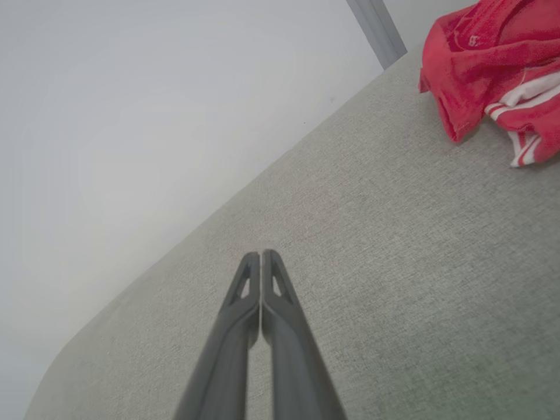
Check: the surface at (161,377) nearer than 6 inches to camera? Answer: Nope.
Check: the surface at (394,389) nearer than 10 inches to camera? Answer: Yep.
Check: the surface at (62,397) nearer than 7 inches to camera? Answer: Nope.
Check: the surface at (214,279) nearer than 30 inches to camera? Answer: Yep.
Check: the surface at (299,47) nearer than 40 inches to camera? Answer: Yep.
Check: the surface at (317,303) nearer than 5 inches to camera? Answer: Nope.
